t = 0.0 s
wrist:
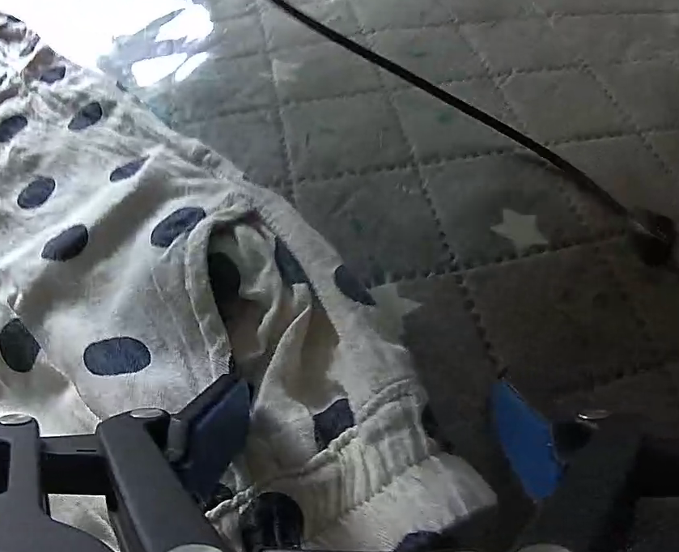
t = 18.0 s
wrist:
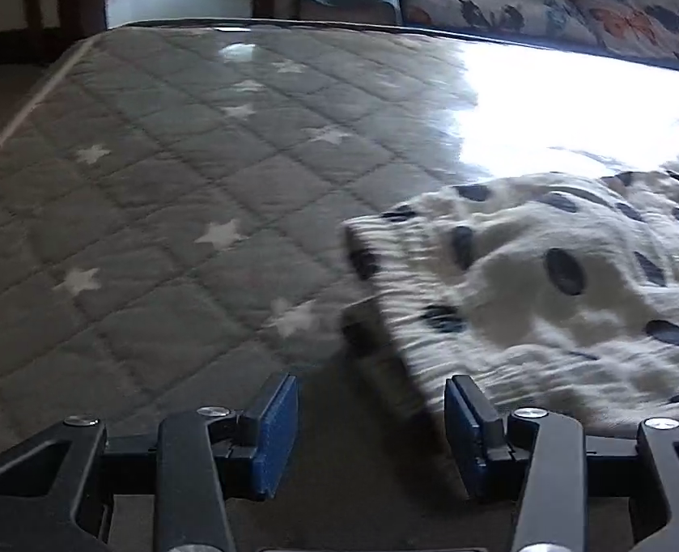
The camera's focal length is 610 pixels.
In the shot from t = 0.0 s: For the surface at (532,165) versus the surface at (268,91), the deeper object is the surface at (268,91).
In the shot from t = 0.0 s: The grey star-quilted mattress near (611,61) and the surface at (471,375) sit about twenty centimetres from each other.
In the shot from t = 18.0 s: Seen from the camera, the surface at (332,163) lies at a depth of thirty-six centimetres.
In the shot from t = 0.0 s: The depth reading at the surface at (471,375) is seventeen centimetres.
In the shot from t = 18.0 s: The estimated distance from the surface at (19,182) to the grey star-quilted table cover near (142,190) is nine centimetres.
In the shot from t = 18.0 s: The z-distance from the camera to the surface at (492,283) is twenty-three centimetres.
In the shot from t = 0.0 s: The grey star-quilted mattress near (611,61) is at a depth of twenty-seven centimetres.
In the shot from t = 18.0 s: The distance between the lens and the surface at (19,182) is thirty-three centimetres.
